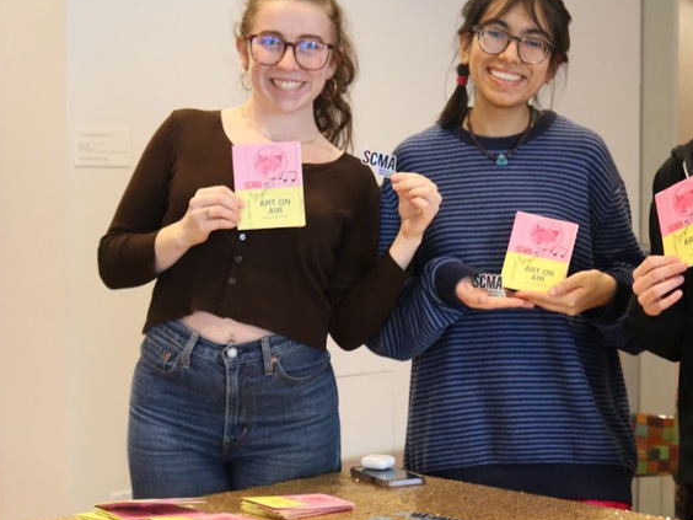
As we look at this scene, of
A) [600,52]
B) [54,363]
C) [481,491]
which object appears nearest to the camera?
[481,491]

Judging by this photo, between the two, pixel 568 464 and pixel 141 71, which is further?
pixel 141 71

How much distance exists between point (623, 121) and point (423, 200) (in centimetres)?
299

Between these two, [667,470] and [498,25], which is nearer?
[498,25]

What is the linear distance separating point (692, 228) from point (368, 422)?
242cm

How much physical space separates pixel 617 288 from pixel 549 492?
1.26 feet

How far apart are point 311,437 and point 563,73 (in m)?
2.80

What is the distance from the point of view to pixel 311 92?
2.53 meters

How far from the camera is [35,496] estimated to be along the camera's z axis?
3936mm

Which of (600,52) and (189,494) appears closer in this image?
(189,494)

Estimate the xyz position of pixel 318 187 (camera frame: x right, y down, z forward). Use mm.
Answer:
(-50, -133, 2535)

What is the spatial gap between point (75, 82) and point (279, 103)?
1.43 meters

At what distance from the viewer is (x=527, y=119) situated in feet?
8.33

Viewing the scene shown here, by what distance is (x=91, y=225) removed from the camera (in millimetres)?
3831

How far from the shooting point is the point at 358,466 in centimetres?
246

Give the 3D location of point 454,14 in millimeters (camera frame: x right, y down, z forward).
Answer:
(366, -837, 4671)

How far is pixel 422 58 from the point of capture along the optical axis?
4.58 metres

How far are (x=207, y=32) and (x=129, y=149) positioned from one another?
16.9 inches

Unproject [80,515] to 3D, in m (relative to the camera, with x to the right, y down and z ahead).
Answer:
(-0.40, 0.38, 2.12)

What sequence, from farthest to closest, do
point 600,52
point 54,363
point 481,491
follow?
point 600,52 → point 54,363 → point 481,491

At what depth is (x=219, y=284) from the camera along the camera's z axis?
246 centimetres

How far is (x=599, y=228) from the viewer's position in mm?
2540

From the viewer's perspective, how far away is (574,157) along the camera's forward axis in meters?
2.50
